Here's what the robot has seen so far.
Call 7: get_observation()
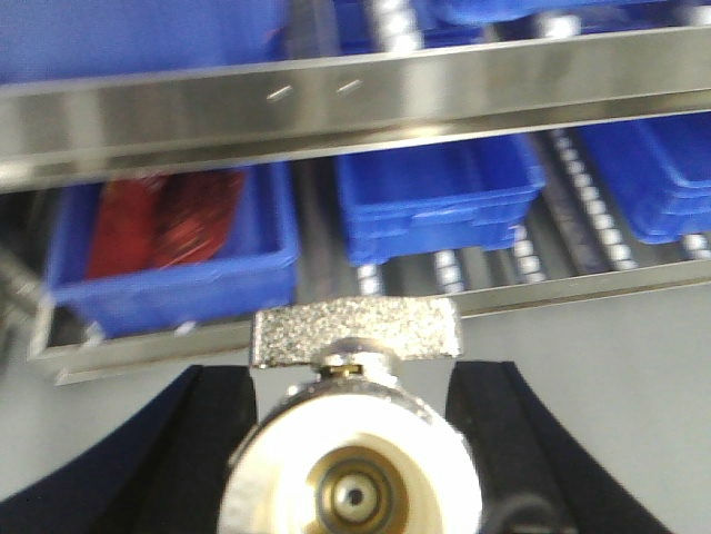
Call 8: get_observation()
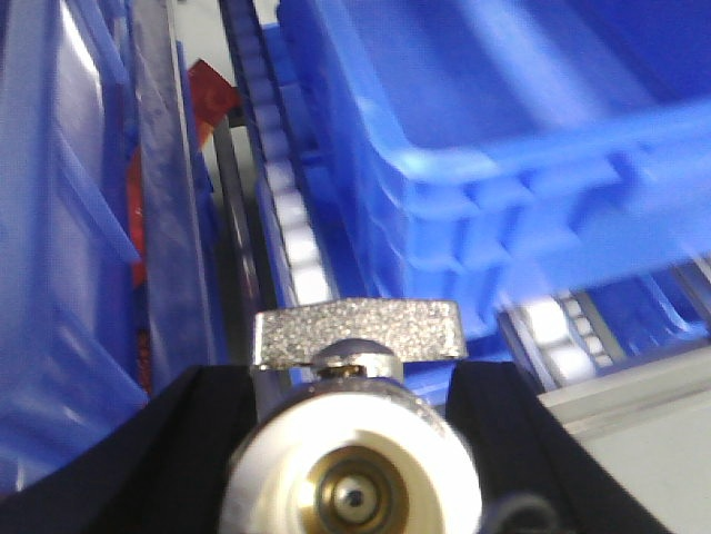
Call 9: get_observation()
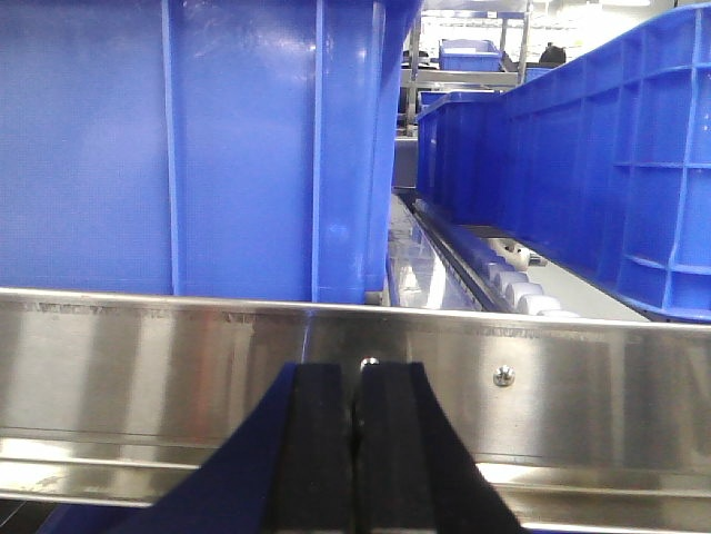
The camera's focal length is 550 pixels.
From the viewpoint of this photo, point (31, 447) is 25.6 centimetres away.
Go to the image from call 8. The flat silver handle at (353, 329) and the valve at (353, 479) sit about 3.6 centimetres from each other.
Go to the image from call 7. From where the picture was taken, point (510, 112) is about 50.5 centimetres away.
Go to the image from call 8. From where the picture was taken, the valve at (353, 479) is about 8.5 centimetres away.
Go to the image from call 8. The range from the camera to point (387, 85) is 48.2 centimetres.
